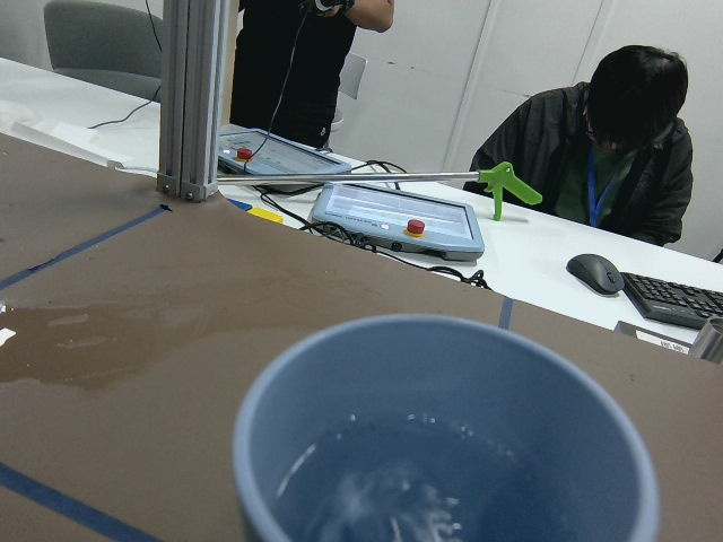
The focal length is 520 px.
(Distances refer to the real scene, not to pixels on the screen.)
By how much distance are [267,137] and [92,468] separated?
3.252 feet

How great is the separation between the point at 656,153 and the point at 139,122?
4.073ft

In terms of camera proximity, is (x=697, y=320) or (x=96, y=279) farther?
(x=697, y=320)

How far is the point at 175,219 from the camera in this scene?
584 mm

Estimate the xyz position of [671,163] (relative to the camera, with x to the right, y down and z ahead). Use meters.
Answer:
(0.762, -0.262, 1.286)

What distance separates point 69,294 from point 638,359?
526mm

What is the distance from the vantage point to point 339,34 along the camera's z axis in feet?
5.132

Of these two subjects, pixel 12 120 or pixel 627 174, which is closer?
pixel 12 120

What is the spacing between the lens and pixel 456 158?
7.900 feet

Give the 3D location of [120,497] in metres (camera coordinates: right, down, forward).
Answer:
(-0.131, 0.124, 0.282)

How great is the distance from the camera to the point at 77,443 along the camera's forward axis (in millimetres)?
306

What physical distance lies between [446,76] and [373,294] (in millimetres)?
1989

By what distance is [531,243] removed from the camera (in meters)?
1.016

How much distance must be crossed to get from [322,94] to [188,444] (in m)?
1.448

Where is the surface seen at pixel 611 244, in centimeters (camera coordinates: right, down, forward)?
(52.8, -5.3, 110.9)

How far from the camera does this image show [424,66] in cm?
229.2

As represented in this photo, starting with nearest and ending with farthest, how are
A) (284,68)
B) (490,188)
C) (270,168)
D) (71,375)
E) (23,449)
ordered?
(23,449), (71,375), (270,168), (490,188), (284,68)

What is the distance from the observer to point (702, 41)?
195.8 cm

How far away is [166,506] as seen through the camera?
28.3cm

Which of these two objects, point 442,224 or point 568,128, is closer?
point 442,224

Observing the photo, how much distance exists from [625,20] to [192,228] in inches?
81.66

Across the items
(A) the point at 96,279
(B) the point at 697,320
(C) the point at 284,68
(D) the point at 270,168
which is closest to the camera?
(A) the point at 96,279

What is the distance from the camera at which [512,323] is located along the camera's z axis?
531mm
